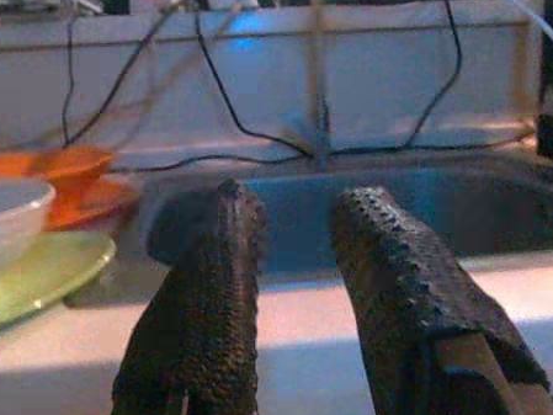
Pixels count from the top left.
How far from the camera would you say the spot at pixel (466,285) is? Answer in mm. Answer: 71
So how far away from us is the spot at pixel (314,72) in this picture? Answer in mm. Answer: 725
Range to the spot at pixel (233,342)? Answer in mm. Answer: 65
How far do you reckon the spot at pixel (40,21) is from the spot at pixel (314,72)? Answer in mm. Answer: 393
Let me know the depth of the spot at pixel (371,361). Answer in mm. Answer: 77
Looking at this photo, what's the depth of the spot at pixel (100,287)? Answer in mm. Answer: 332
